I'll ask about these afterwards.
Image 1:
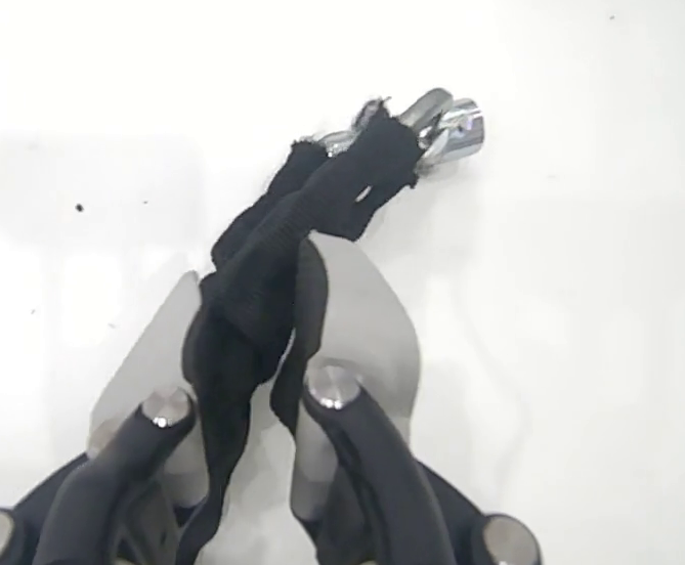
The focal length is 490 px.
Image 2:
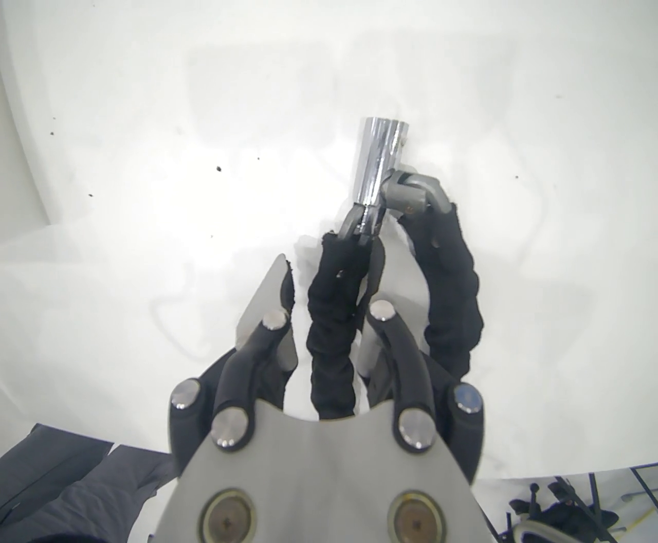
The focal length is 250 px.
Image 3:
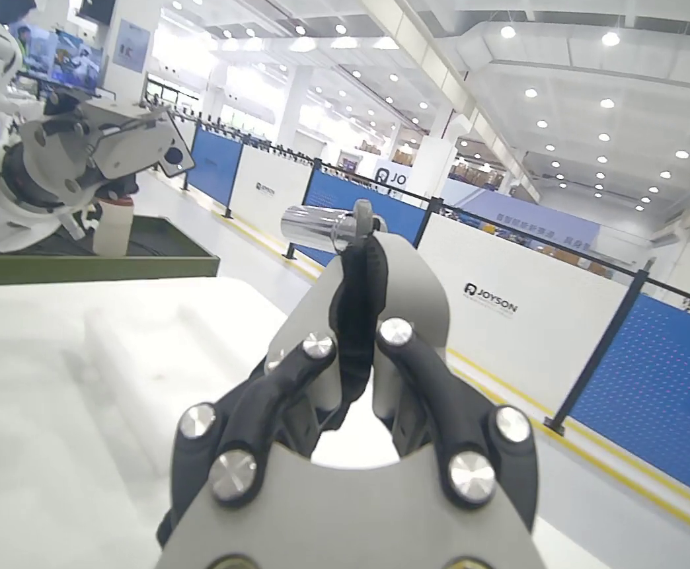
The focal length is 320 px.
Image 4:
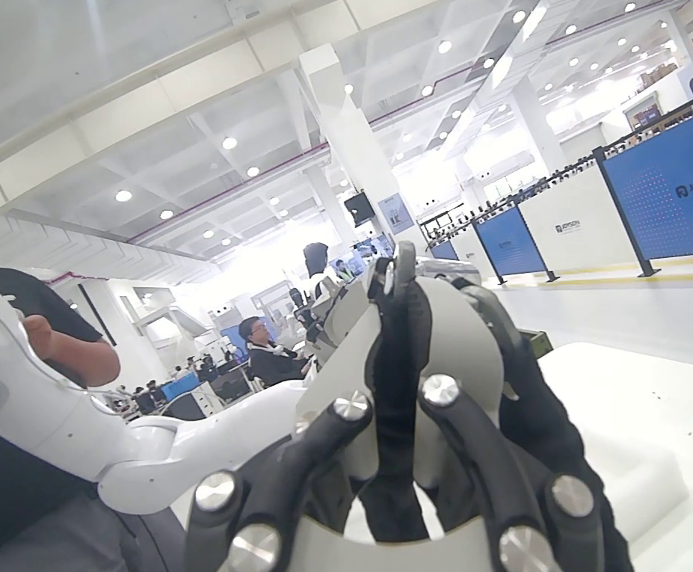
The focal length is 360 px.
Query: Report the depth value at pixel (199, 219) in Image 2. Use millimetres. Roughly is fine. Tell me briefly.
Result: Somewhere near 139 mm.
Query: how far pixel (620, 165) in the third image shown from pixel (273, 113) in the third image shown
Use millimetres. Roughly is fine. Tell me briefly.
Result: 8382 mm
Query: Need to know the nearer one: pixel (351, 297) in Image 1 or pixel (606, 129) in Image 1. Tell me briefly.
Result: Pixel (351, 297) in Image 1 is the nearer one.
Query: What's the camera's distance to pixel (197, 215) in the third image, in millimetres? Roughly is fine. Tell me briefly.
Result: Somewhere near 3990 mm.
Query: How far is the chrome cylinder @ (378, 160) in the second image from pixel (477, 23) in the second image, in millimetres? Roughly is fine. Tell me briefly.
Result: Approximately 66 mm.
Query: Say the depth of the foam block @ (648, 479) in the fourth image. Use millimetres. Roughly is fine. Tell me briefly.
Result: Maybe 265 mm.
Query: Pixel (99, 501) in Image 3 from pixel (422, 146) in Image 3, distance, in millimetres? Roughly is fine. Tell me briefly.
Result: The distance is about 8590 mm.
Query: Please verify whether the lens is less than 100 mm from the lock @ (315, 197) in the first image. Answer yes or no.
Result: no
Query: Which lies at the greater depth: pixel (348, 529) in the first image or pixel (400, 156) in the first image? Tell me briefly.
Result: pixel (400, 156) in the first image
